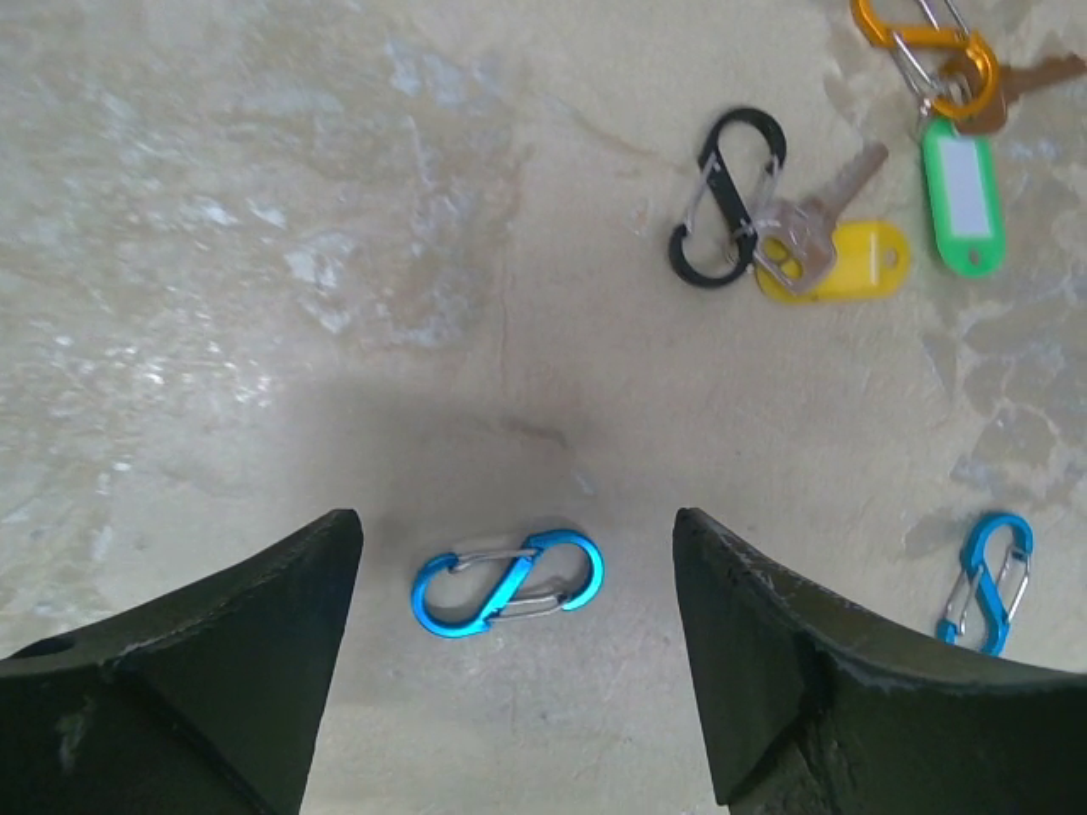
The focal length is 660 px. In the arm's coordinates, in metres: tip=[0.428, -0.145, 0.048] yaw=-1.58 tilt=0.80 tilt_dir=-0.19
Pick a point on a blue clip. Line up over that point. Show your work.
Blue clip: pixel (503, 598)
Going straight down, the gripper lands at: (499, 500)
Offset right in the picture ≈ 0.000 m
Offset up in the picture ≈ -0.026 m
Picture right, in the arm's axes = (cos(yaw), sin(yaw)) = (cos(-1.58), sin(-1.58)) = (-0.009, -1.000)
Picture up, in the arm's axes = (-sin(yaw), cos(yaw)) = (1.000, -0.009)
Move = offset right × picture right + offset up × picture up = 0.000 × (-0.009, -1.000) + (-0.026) × (1.000, -0.009) = (-0.026, 0.000) m
Target = tip + move = (0.428, -0.145) + (-0.026, 0.000) = (0.402, -0.145) m
Distance to move = √((-0.026)² + 0.000²) = 0.026 m
Lined up before the move (within 0.02 m)? 0.026 ≥ 0.02, so no
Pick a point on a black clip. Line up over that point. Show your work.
Black clip: pixel (715, 174)
Going straight down, the gripper lands at: (499, 500)
Offset right in the picture ≈ 0.057 m
Offset up in the picture ≈ 0.088 m
Picture right, in the arm's axes = (cos(yaw), sin(yaw)) = (cos(-1.58), sin(-1.58)) = (-0.009, -1.000)
Picture up, in the arm's axes = (-sin(yaw), cos(yaw)) = (1.000, -0.009)
Move = offset right × picture right + offset up × picture up = 0.057 × (-0.009, -1.000) + 0.088 × (1.000, -0.009) = (0.087, -0.058) m
Target = tip + move = (0.428, -0.145) + (0.087, -0.058) = (0.515, -0.203) m
Distance to move = √(0.087² + (-0.058)²) = 0.105 m
Lined up before the move (within 0.02 m)? 0.105 ≥ 0.02, so no
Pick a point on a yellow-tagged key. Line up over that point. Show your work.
Yellow-tagged key: pixel (870, 270)
Going straight down, the gripper lands at: (499, 500)
Offset right in the picture ≈ 0.107 m
Offset up in the picture ≈ 0.064 m
Picture right, in the arm's axes = (cos(yaw), sin(yaw)) = (cos(-1.58), sin(-1.58)) = (-0.009, -1.000)
Picture up, in the arm's axes = (-sin(yaw), cos(yaw)) = (1.000, -0.009)
Move = offset right × picture right + offset up × picture up = 0.107 × (-0.009, -1.000) + 0.064 × (1.000, -0.009) = (0.063, -0.108) m
Target = tip + move = (0.428, -0.145) + (0.063, -0.108) = (0.491, -0.253) m
Distance to move = √(0.063² + (-0.108)²) = 0.125 m
Lined up before the move (within 0.02 m)? 0.125 ≥ 0.02, so no
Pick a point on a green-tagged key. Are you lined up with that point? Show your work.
Green-tagged key: pixel (963, 196)
Going straight down, the gripper lands at: (499, 500)
Offset right in the picture ≈ 0.132 m
Offset up in the picture ≈ 0.085 m
Picture right, in the arm's axes = (cos(yaw), sin(yaw)) = (cos(-1.58), sin(-1.58)) = (-0.009, -1.000)
Picture up, in the arm's axes = (-sin(yaw), cos(yaw)) = (1.000, -0.009)
Move = offset right × picture right + offset up × picture up = 0.132 × (-0.009, -1.000) + 0.085 × (1.000, -0.009) = (0.084, -0.133) m
Target = tip + move = (0.428, -0.145) + (0.084, -0.133) = (0.512, -0.278) m
Distance to move = √(0.084² + (-0.133)²) = 0.157 m
Lined up (within 0.02 m)? 0.157 ≥ 0.02, so no
